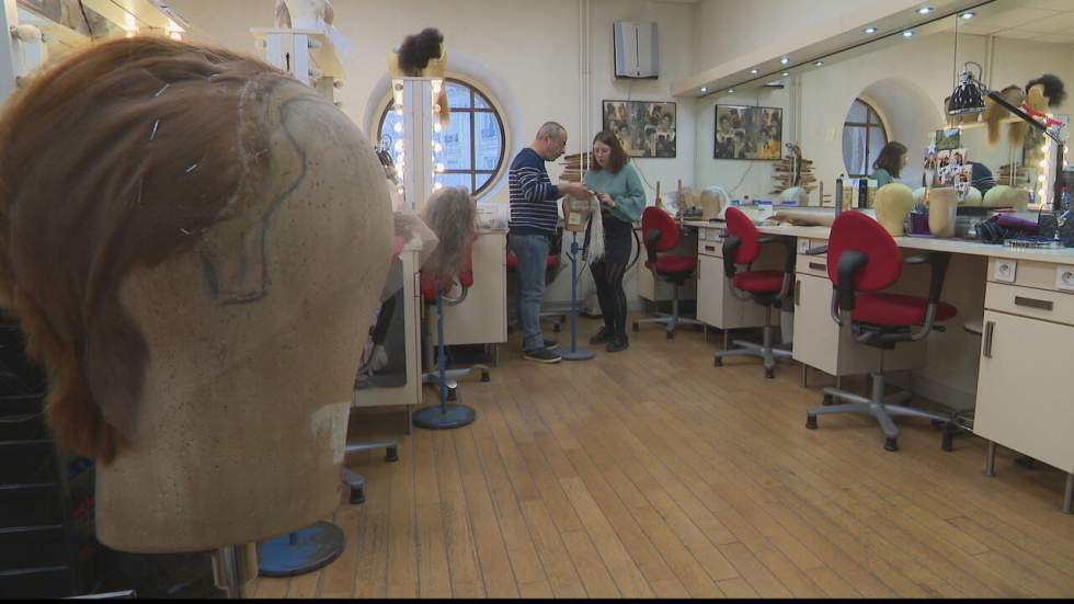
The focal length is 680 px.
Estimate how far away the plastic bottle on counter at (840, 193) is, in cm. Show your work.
Edges: (840, 175), (840, 213)
Actual span ≈ 23.1 cm
Span in the image = 213 - 175 = 38 px
Distance = focal length * actual span / span in the image = 680 * 23.1 / 38 = 413.4 cm
